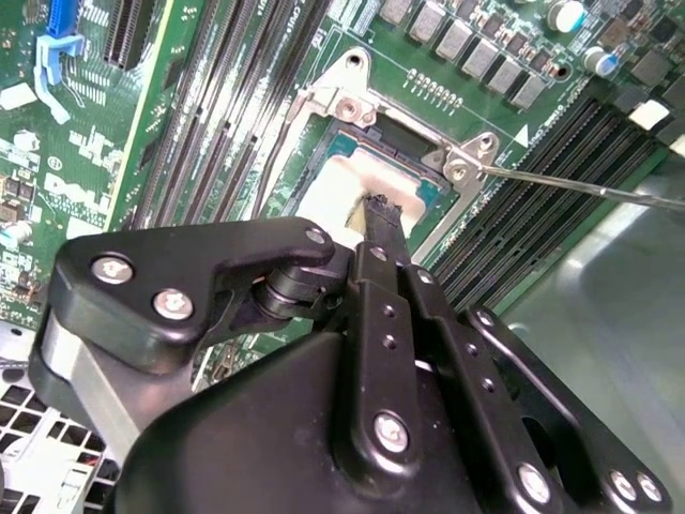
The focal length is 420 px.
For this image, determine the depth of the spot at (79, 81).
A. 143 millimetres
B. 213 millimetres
A
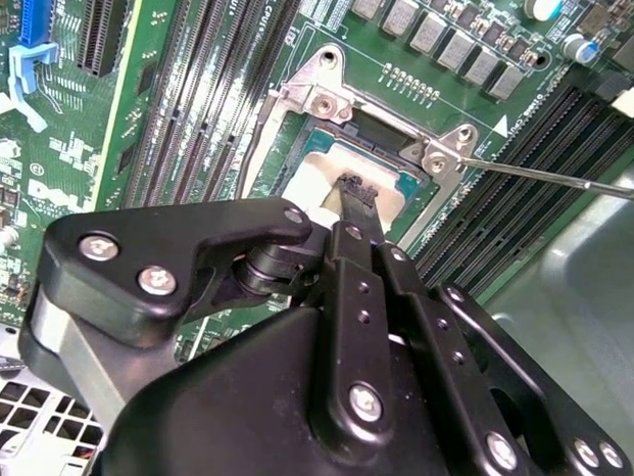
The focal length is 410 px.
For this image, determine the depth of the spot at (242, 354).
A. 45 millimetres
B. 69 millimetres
B
